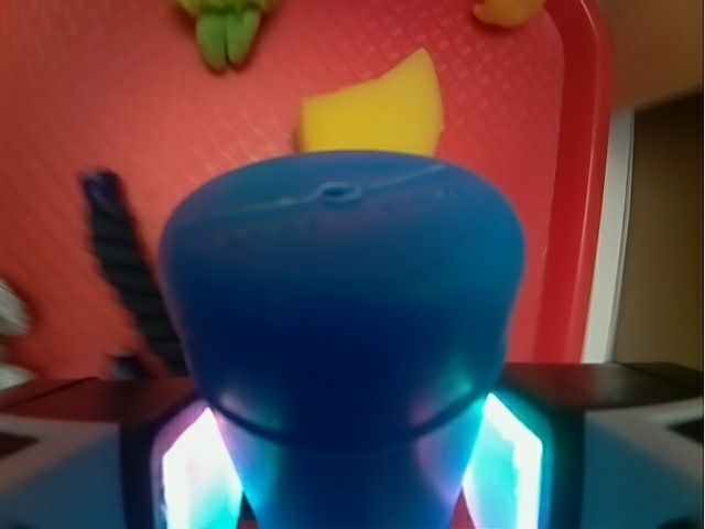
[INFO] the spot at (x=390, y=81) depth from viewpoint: 13.7 centimeters
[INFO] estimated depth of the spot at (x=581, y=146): 17.7 centimeters
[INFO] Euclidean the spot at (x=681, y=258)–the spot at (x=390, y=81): 17.9 centimeters
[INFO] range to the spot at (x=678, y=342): 17.6 centimeters
